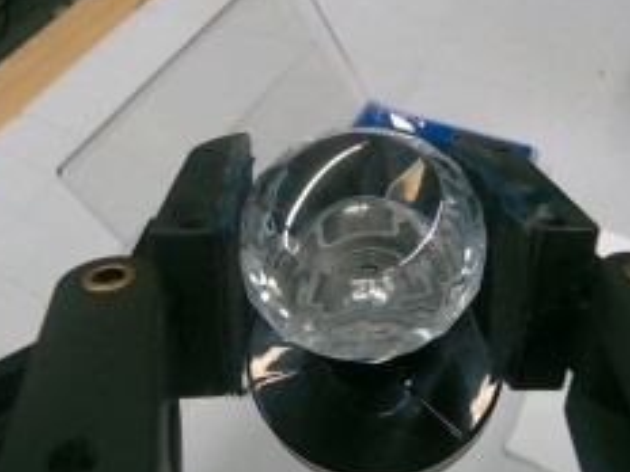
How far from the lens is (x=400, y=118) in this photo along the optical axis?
11.34 inches

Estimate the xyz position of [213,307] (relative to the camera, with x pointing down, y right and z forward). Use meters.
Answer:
(0.010, -0.014, 0.083)

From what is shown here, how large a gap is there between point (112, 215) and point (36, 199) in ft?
0.456

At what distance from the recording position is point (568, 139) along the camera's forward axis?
0.913 ft

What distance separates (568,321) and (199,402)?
18.1cm

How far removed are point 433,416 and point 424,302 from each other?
0.97 inches

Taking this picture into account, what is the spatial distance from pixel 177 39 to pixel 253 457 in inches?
11.16

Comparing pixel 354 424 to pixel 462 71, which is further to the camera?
pixel 462 71

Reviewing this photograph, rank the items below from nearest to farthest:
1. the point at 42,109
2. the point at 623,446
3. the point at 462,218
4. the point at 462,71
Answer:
the point at 623,446 → the point at 462,218 → the point at 462,71 → the point at 42,109

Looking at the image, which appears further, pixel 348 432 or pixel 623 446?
pixel 348 432

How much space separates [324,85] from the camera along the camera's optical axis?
28.1cm

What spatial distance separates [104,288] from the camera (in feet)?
0.251

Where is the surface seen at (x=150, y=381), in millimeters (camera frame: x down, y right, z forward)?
(15, -17, 61)

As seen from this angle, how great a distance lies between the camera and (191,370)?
8.6 cm

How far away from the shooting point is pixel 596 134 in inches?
10.92

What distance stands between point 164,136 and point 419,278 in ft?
0.527

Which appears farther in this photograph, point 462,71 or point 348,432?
point 462,71

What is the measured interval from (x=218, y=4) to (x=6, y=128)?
0.162 metres

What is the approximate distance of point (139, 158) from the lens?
218mm

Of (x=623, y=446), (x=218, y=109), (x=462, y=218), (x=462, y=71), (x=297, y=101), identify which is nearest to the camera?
(x=623, y=446)

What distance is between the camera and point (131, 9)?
0.451 m

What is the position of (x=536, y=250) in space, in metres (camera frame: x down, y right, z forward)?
(0.002, 0.030, 0.079)

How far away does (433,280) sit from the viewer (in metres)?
0.089
